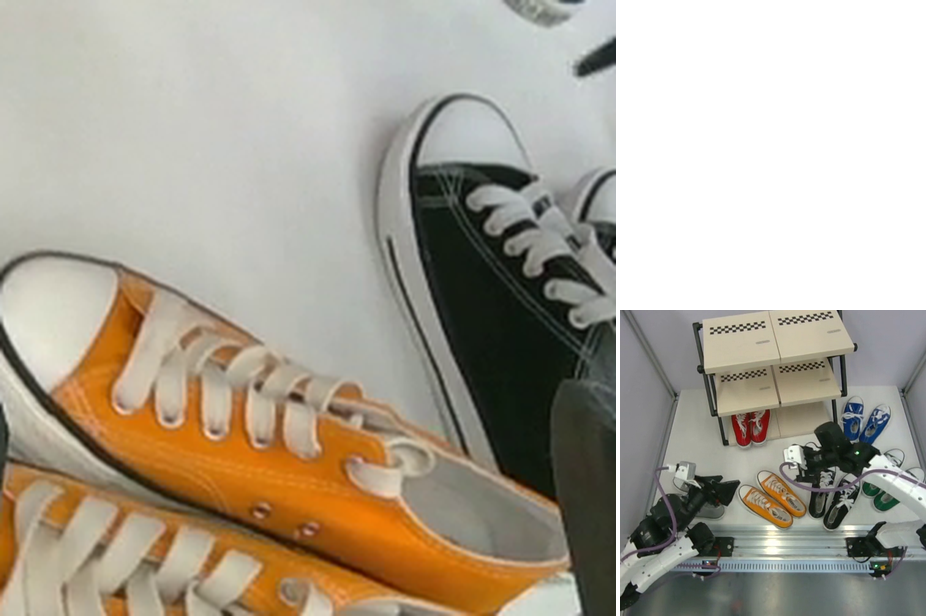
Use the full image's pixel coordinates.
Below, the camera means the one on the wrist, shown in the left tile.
Input: Which of pixel 317,322 and pixel 500,17 is the camera farther from? Tell me briefly.
Output: Pixel 500,17 lies farther out.
Input: Which of the orange shoes at 282,467 and pixel 211,265 is the camera farther from? Tell me briefly.
Output: Pixel 211,265 lies farther out.
Input: Which of pixel 132,118 and pixel 540,72 is the camera farther from? Tell me briefly.
Output: Pixel 540,72 lies farther out.
Input: Guess how far pixel 290,151 is from the lens. A rough figure will do. Tell me briefly.
Output: The camera is 54 cm from pixel 290,151.
Input: How far off is the orange shoes at 282,467 from pixel 290,151? A rough figure will do. Tell me briefly.
Output: Around 21 cm, point to point.
Input: What distance separates pixel 50,61 from the camera? A rough figure will do. Tell me briefly.
Output: 49 cm, roughly.
Input: need distance pixel 211,265 to pixel 317,322
A rough figure will do. Tell me briefly.
Output: Just about 6 cm.
